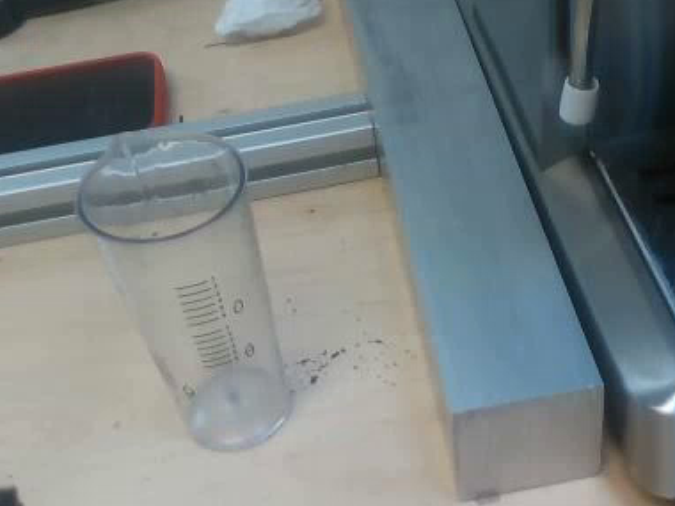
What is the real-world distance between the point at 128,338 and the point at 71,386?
1.20 inches

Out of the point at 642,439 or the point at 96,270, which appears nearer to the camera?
the point at 642,439

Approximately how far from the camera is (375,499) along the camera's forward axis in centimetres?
37.8

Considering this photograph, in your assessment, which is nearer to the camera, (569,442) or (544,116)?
(569,442)

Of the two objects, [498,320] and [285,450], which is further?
[285,450]

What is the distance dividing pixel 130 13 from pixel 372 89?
229 millimetres

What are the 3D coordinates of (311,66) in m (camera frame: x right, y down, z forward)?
(-0.013, -0.100, 0.586)

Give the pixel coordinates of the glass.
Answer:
[189, 288]

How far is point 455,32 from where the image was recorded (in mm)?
496

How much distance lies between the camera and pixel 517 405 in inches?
13.35

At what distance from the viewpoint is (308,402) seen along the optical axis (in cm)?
41.6

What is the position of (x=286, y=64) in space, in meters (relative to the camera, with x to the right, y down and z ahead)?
(-0.027, -0.101, 0.590)

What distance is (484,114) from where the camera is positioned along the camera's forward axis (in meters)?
0.448

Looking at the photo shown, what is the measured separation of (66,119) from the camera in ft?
1.817

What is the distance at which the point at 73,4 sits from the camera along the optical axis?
653 millimetres

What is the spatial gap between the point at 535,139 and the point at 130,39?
0.294 m

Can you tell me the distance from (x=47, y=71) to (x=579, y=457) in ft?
1.208

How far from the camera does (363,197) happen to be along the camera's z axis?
19.76 inches
